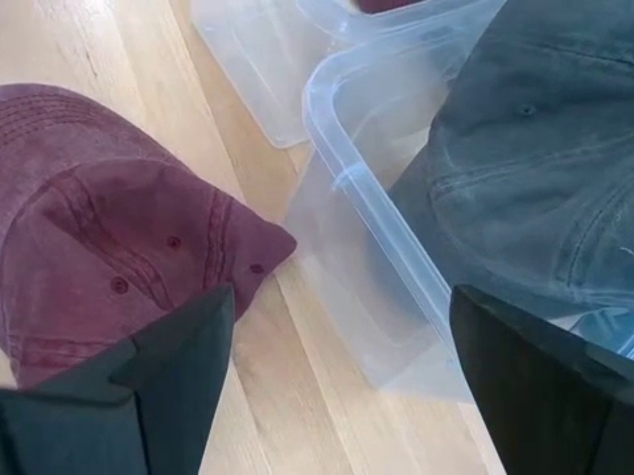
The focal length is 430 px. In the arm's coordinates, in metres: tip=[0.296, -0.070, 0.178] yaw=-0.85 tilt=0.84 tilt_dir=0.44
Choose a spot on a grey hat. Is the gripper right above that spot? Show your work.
Grey hat: pixel (584, 172)
Where the gripper would land: (239, 387)
Error right in the image ≈ 0.127 m
Error up in the image ≈ 0.080 m
Image right, in the arm's axes = (cos(yaw), sin(yaw)) = (cos(-0.85), sin(-0.85)) = (0.660, -0.751)
Image up, in the arm's axes = (-sin(yaw), cos(yaw)) = (0.751, 0.660)
Move = error right * image right + error up * image up = 0.127 * (0.660, -0.751) + 0.080 * (0.751, 0.660) = (0.144, -0.043) m
New position = tip + move = (0.296, -0.070) + (0.144, -0.043) = (0.440, -0.113) m
Length of the move = sqrt(0.144^2 + (-0.043)^2) = 0.150 m
Lined up (within 0.02 m)? 0.150 >= 0.02, so no
